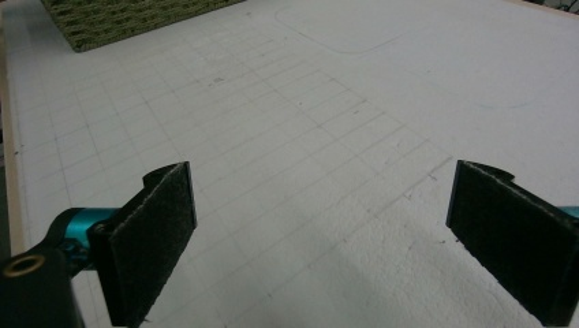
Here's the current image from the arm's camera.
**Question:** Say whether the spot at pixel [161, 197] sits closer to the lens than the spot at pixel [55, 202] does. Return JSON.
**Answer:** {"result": true}

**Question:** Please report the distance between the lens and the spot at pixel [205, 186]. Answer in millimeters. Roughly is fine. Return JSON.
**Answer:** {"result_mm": 188}

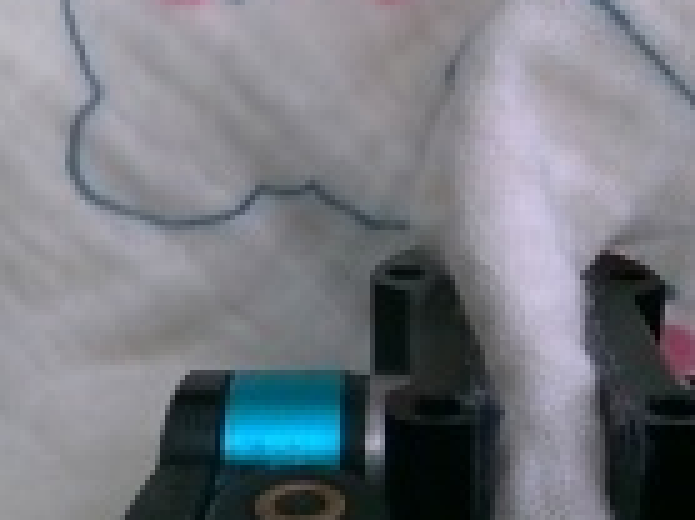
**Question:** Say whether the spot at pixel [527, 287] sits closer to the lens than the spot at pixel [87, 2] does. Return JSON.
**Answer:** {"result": true}

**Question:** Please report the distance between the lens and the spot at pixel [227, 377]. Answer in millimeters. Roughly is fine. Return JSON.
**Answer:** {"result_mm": 88}

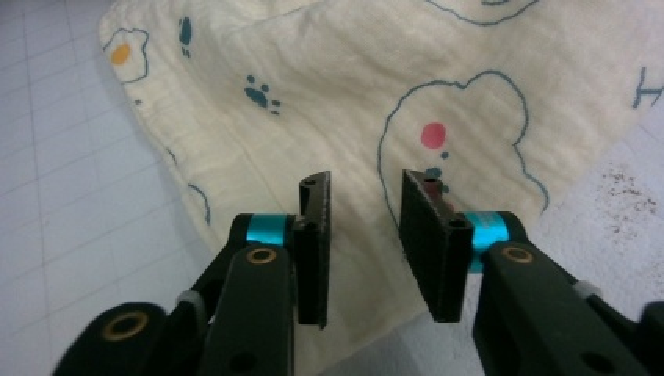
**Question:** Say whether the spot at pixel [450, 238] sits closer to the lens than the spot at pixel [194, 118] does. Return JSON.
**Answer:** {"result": true}

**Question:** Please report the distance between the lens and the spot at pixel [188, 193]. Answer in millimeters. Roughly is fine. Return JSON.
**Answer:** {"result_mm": 121}

